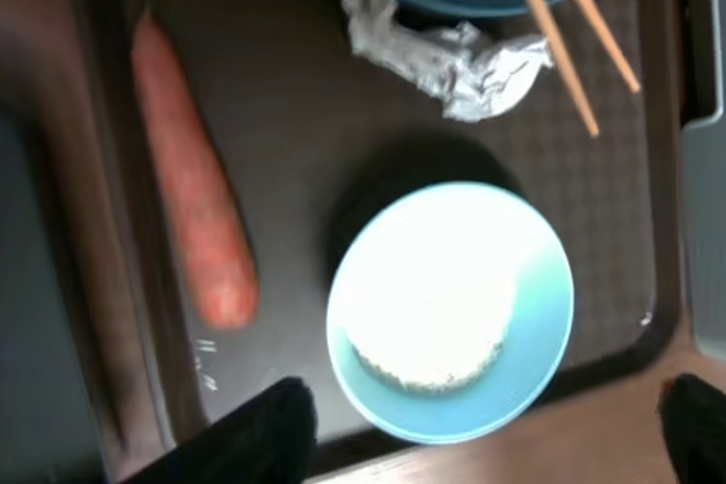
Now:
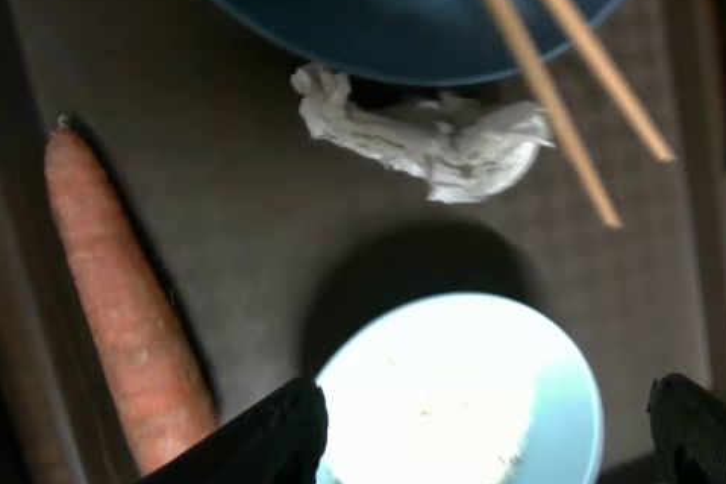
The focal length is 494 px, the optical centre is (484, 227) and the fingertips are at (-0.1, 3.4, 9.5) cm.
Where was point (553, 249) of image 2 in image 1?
[537, 176]
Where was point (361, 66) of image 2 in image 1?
out of view
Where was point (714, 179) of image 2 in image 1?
[672, 132]
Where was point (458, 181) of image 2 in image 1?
[473, 96]
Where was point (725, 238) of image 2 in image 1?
[676, 181]
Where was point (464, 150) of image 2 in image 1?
[479, 71]
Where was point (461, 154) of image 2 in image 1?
[476, 74]
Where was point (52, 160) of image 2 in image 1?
[138, 40]
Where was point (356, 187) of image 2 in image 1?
[382, 104]
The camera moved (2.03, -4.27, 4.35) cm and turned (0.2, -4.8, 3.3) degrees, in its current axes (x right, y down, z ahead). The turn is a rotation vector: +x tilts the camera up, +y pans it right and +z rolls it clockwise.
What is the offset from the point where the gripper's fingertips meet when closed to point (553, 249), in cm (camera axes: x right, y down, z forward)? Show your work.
Match in image 1: (537, 176)
Lens distortion: small
With the camera's turn undone = (537, 176) rotated by (-0.2, 4.8, -3.3) degrees = (576, 173)
Parallax in y = 173 − 249 = -76 px
Pixels from centre = 173 − 227 = -54 px
Depth = (focal length × move down − pixels from centre × move ahead) / parallax = (494 × (-4.27) − (-54) × 4.35) / (-76) = (-2109.38 − (-234.9)) / (-76) = -1874.48 / (-76) = 24.7 cm
Right of the camera = (x − centre x) × depth / focal length = (553 − 484) × 24.7 / 494 = 3.4 cm
Down from the camera = (y − centre y) × depth / focal length = (249 − 227) × 24.7 / 494 = 1.1 cm
From the fingertips = (right, down, depth) − fingertips = (3.4, 1.1, 24.7) − (-0.1, 3.4, 9.5) = (3.5, -2.3, 15.2) cm
Between the fingers? no
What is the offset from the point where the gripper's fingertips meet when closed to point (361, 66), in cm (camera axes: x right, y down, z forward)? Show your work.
Match in image 1: out of view, so can't triangulate
Depth by eye ≈ 16.4 cm
Right of the camera = (x − centre x) × depth / focal length = (361 − 484) × 16.4 / 494 = -4.1 cm
Down from the camera = (y − centre y) × depth / focal length = (66 − 227) × 16.4 / 494 = -5.3 cm
From the fingertips = (right, down, depth) − fingertips = (-4.1, -5.3, 16.4) − (-0.1, 3.4, 9.5) = (-4.0, -8.7, 6.9) cm
Between the fingers? no
